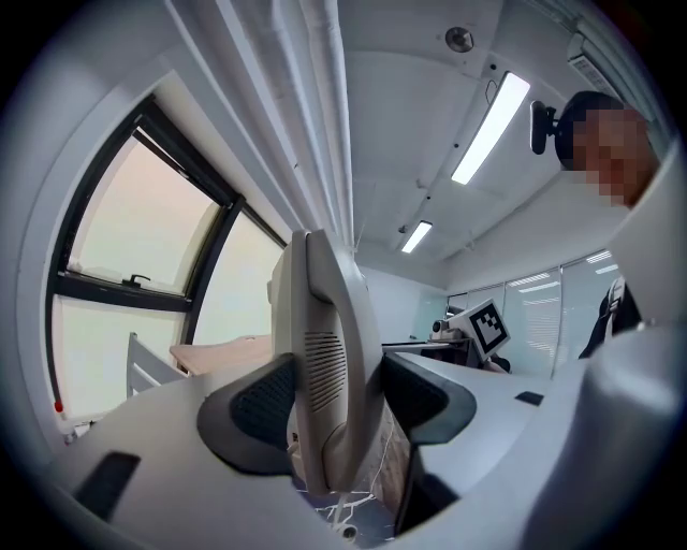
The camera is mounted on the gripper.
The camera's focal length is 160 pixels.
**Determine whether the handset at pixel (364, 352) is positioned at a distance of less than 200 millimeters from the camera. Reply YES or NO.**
YES

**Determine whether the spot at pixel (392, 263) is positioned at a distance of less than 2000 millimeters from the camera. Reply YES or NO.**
NO

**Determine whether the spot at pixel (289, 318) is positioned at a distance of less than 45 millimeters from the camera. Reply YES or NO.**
NO

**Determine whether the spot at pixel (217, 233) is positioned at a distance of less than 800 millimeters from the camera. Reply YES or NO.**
NO

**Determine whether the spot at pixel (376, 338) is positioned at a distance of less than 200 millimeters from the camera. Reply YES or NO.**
YES

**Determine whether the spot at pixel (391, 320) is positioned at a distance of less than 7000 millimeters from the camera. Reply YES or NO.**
YES

